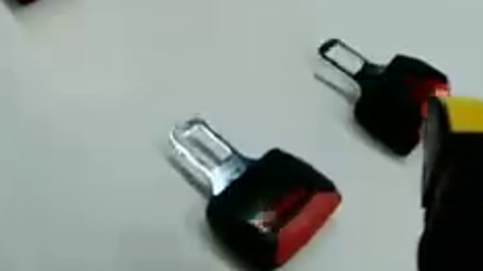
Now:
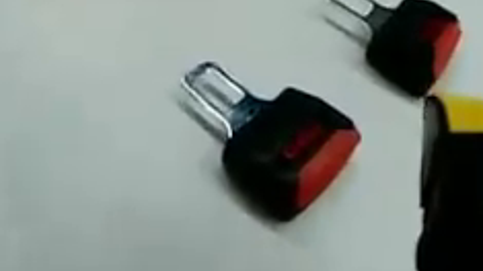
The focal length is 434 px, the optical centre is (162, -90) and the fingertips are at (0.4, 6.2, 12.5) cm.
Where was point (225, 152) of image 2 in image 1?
[209, 208]
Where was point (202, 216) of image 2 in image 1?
[185, 266]
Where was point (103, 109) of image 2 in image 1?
[93, 159]
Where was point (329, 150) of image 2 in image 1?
[310, 211]
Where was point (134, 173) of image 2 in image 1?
[121, 223]
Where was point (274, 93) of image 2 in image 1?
[260, 152]
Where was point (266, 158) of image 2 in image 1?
[248, 217]
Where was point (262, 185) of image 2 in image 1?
[243, 242]
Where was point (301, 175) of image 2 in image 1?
[280, 234]
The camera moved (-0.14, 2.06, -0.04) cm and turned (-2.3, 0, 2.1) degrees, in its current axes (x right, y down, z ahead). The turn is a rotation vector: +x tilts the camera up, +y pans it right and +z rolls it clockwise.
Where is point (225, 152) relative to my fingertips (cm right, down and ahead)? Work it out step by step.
Match in image 1: (209, 208)
Lens distortion: too large to triangulate
Estimated depth ≈ 16.1 cm
Right of the camera ≈ 2.6 cm
Down from the camera ≈ 10.2 cm
From the fingertips = (right, down, depth) - fingertips = (2.6, 10.2, 16.1) - (0.4, 6.2, 12.5) = (2.2, 4.0, 3.6) cm
Would the fingertips close on that exact spot? no
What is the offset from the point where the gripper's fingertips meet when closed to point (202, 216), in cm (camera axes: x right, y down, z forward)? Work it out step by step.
Match in image 1: (185, 266)
Lens distortion: too large to triangulate
Estimated depth ≈ 14.8 cm
Right of the camera ≈ 1.7 cm
Down from the camera ≈ 12.8 cm
From the fingertips = (right, down, depth) - fingertips = (1.7, 12.8, 14.8) - (0.4, 6.2, 12.5) = (1.3, 6.6, 2.3) cm
Would the fingertips close on that exact spot? no
